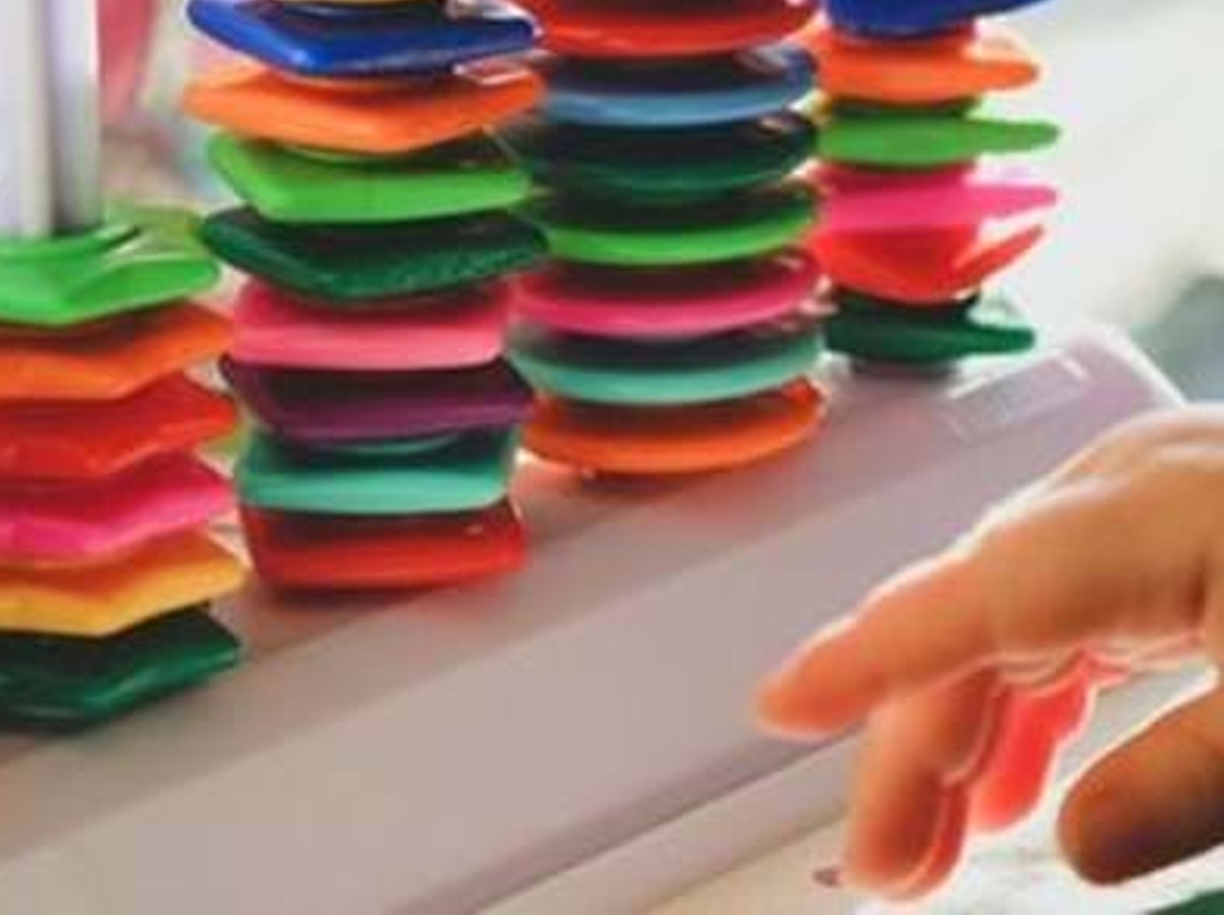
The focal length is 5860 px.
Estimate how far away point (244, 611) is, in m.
0.67
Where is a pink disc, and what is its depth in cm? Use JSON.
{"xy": [63, 511], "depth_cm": 63.4}
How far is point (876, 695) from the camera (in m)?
0.60
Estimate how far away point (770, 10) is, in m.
0.69
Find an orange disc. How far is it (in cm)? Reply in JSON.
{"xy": [48, 353], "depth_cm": 62.9}
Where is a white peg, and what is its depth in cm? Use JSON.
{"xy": [32, 20], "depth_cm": 63.4}
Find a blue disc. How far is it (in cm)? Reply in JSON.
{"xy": [365, 35], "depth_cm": 65.2}
